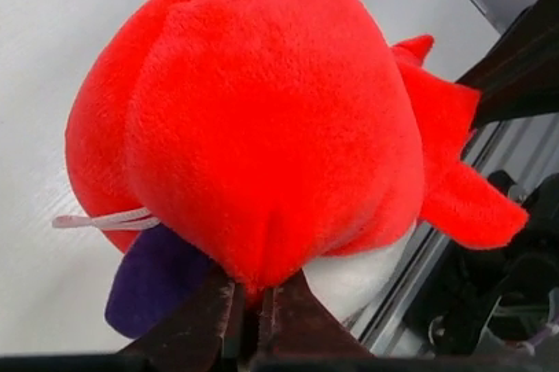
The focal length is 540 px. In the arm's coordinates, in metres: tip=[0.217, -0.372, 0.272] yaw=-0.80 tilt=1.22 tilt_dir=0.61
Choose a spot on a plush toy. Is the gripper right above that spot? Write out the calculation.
Plush toy: pixel (253, 133)
Spot straight below the gripper: (261, 255)
Offset right in the picture ≈ -0.018 m
Offset up in the picture ≈ 0.017 m
Picture right, in the arm's axes = (cos(yaw), sin(yaw)) = (cos(-0.80), sin(-0.80)) = (0.697, -0.717)
Picture up, in the arm's axes = (-sin(yaw), cos(yaw)) = (0.717, 0.697)
Move = offset right · picture right + offset up · picture up = -0.018 · (0.697, -0.717) + 0.017 · (0.717, 0.697) = (0.000, 0.025) m
Target = tip + move = (0.217, -0.372) + (0.000, 0.025) = (0.217, -0.347) m
Length of the move = √(0.000² + 0.025²) = 0.025 m
Lined up (within 0.02 m)? 0.025 ≥ 0.02, so no
